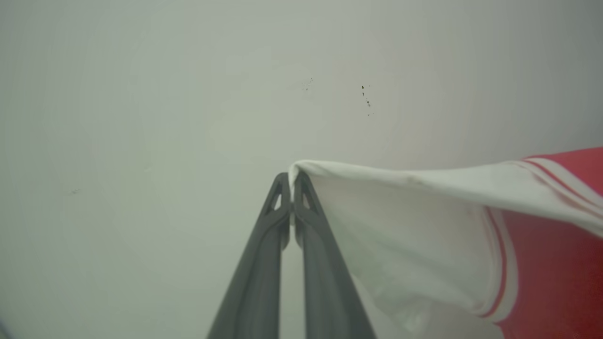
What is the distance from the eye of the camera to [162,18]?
0.409 meters

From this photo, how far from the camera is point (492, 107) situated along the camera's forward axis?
36.7 centimetres

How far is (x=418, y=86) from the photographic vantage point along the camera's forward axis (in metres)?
0.386

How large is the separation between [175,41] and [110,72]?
13.0 cm

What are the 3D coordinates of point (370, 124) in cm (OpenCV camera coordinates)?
(11.6, -6.3, 38.4)

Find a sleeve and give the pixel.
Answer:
[401, 226]

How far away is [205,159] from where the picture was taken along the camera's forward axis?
0.416 meters

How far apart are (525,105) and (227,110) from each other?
0.508m

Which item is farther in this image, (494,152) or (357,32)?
(357,32)

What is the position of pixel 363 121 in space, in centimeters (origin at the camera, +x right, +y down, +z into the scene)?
(10.6, -6.9, 38.7)

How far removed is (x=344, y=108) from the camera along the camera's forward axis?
0.398 metres

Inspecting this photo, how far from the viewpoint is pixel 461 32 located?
1.338 ft

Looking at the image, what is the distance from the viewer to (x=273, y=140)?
421 mm

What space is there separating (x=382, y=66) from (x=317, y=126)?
0.161m

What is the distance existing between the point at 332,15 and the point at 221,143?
1.037 feet

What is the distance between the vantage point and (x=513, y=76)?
1.193 feet
